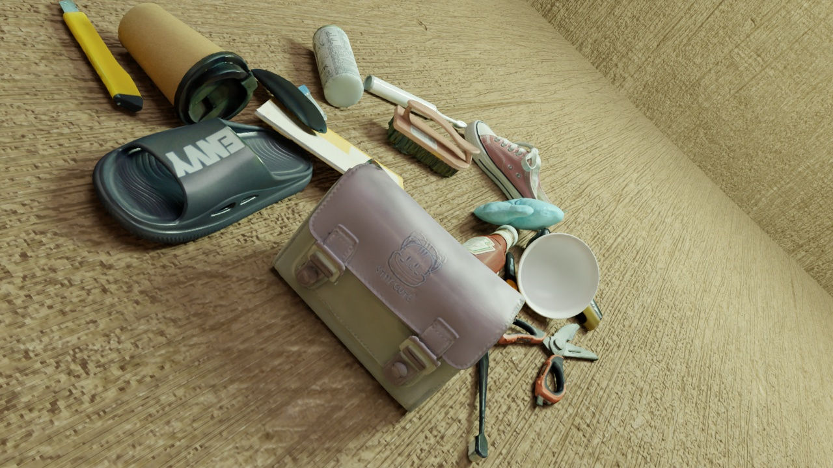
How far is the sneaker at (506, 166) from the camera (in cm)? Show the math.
Edge pixels: (474, 120), (548, 202)
Physical size across the view ≈ 19.4 cm
Size in pixels = √((548 − 474)² + (202 − 120)²) = 110 px
Focal length ≈ 600 px
Depth = focal length × physical size ÷ size in pixels = 600 × 19.4 ÷ 110 = 105.8 cm
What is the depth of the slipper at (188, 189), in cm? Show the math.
Edge pixels: (108, 209), (298, 147)
Physical size across the view ≈ 19.5 cm
Size in pixels = √((298 − 108)² + (209 − 147)²) = 200 px
Depth = focal length × physical size ÷ size in pixels = 600 × 19.5 ÷ 200 = 58.5 cm
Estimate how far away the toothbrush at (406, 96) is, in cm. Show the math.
Edge pixels: (364, 80), (464, 128)
Physical size across the view ≈ 19.3 cm
Size in pixels = √((464 − 364)² + (128 − 80)²) = 111 px
Depth = focal length × physical size ÷ size in pixels = 600 × 19.3 ÷ 111 = 104.3 cm
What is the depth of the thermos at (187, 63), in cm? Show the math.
Edge pixels: (141, 3), (232, 117)
Physical size across the view ≈ 15.7 cm
Size in pixels = √((232 − 141)² + (117 − 3)²) = 146 px
Depth = focal length × physical size ÷ size in pixels = 600 × 15.7 ÷ 146 = 64.5 cm
